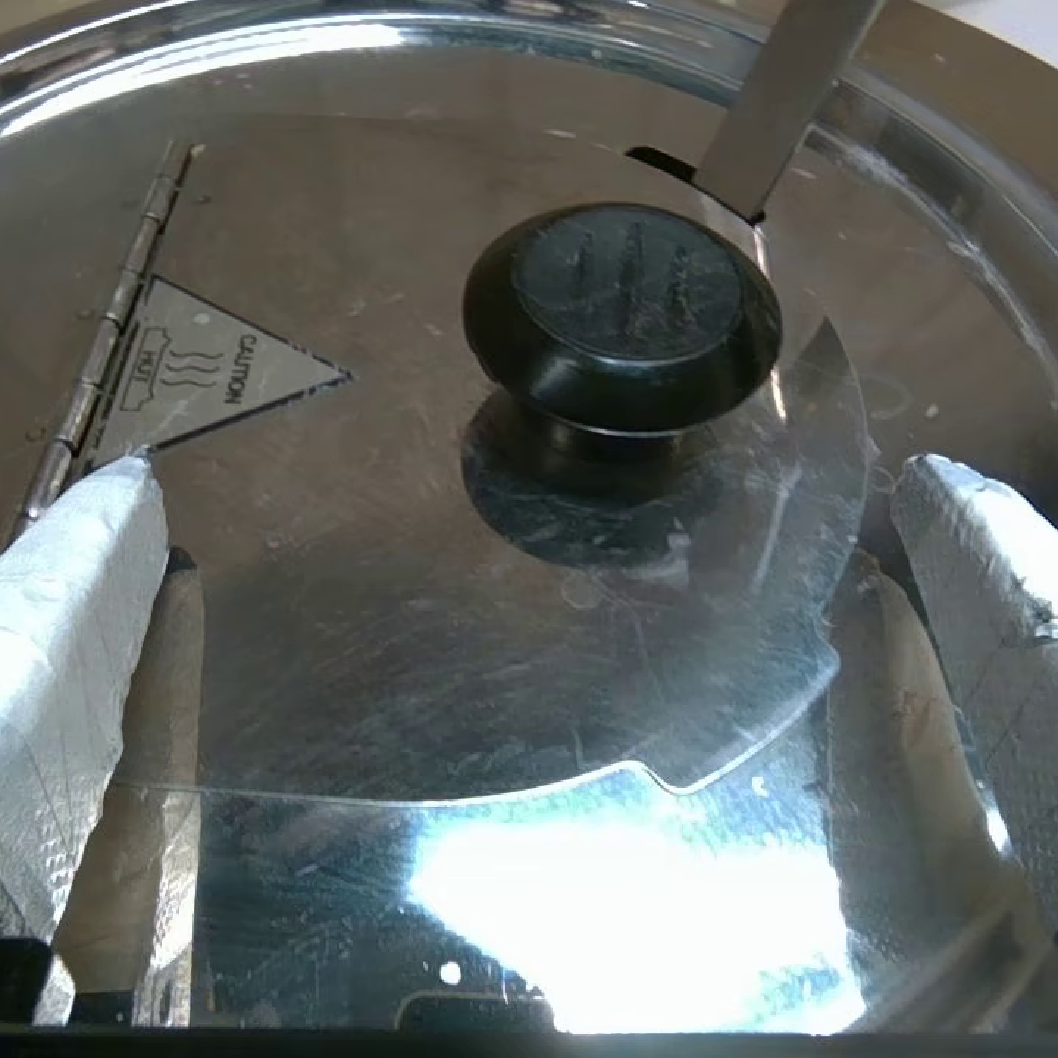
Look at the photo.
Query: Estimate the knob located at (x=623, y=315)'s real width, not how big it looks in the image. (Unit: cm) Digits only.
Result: 4.4
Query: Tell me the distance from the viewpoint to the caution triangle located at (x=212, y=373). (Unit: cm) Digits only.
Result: 15.3
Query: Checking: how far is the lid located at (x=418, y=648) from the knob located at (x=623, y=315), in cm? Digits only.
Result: 5.2
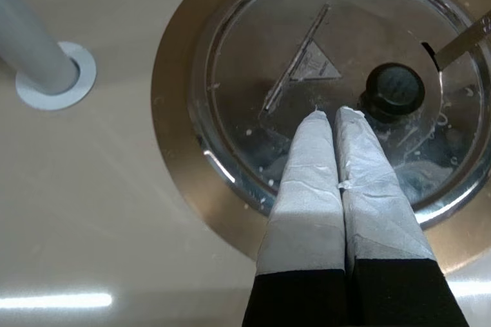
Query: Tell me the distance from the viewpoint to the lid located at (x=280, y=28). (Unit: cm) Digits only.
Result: 34.8
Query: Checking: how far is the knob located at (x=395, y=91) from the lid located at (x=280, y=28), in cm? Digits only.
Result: 11.1
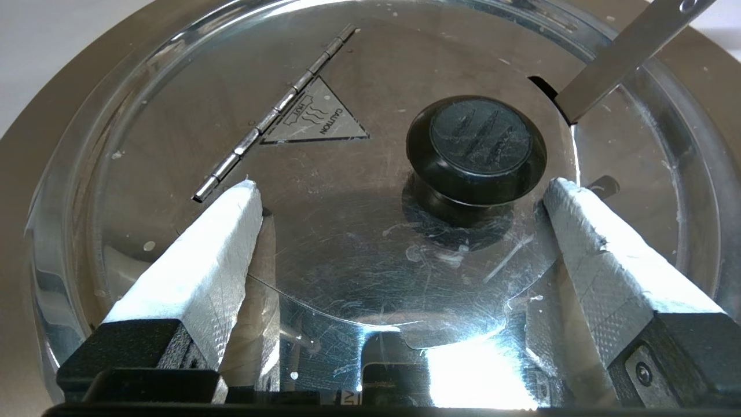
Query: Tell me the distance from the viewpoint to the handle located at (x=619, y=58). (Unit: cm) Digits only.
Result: 13.8
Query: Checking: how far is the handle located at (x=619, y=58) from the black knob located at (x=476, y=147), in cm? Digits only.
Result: 7.5
